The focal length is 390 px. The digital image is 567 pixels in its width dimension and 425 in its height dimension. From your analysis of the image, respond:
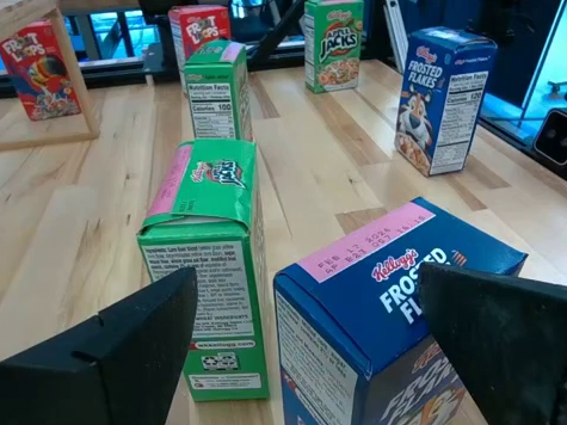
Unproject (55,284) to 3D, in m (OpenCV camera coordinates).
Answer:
(-0.175, 0.055, 0.287)

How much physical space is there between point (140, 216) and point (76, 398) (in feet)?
1.06

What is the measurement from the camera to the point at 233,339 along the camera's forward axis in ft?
0.59

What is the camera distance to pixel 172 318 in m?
0.09

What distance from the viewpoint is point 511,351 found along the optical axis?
0.233 ft

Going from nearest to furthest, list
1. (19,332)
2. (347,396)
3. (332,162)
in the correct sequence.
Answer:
(347,396) < (19,332) < (332,162)

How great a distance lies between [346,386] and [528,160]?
15.95 inches

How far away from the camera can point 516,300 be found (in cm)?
7.1

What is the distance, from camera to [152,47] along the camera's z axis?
0.74m

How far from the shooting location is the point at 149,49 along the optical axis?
2.395 feet

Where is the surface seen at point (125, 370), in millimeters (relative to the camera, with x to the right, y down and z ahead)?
(-28, 28, 67)

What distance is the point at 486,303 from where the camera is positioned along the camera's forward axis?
7.7 cm

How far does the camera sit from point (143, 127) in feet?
1.71

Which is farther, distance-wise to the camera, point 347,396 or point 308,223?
point 308,223

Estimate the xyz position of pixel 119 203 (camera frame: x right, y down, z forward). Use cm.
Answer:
(-16.2, -0.9, 37.4)

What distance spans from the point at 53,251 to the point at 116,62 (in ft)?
1.69

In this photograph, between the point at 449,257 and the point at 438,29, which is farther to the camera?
the point at 438,29

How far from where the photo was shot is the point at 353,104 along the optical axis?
0.57 meters

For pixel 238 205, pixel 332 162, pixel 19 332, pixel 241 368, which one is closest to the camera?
pixel 238 205

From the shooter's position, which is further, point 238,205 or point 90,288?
point 90,288

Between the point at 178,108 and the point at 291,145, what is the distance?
0.21 meters

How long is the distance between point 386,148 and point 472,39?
147mm

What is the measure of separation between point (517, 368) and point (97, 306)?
27.0cm
